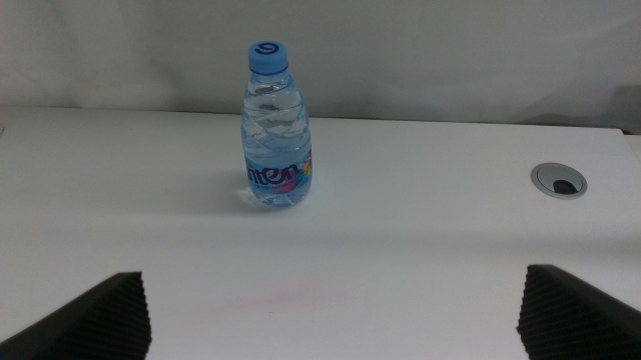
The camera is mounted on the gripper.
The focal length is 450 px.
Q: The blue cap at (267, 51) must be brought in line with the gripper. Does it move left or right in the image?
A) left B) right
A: B) right
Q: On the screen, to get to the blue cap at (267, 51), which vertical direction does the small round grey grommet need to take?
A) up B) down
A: A) up
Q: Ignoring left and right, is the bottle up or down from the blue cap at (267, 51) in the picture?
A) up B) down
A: B) down
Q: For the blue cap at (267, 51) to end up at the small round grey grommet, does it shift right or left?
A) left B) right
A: B) right
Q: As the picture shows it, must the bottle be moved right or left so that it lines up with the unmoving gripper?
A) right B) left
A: A) right
